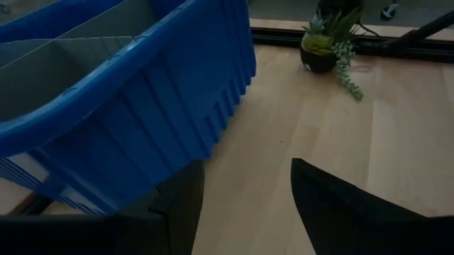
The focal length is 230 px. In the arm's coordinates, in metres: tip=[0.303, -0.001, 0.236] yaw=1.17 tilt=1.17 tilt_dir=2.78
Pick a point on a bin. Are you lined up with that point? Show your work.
Bin: pixel (117, 110)
Where the gripper would land if lowered straight down: below the image
Gap right in the image ≈ -0.102 m
Gap up in the image ≈ 0.079 m
Image right, in the arm's axes = (cos(yaw), sin(yaw)) = (cos(1.17), sin(1.17)) = (0.390, 0.921)
Image up, in the arm's axes = (-sin(yaw), cos(yaw)) = (-0.921, 0.390)
Move = gap right × image right + gap up × image up = -0.102 × (0.390, 0.921) + 0.079 × (-0.921, 0.390) = (-0.113, -0.063) m
Goal = tip + move = (0.303, -0.001) + (-0.113, -0.063) = (0.190, -0.064) m
Distance to move = √((-0.113)² + (-0.063)²) = 0.129 m
Lined up (within 0.02 m)? 0.129 ≥ 0.02, so no
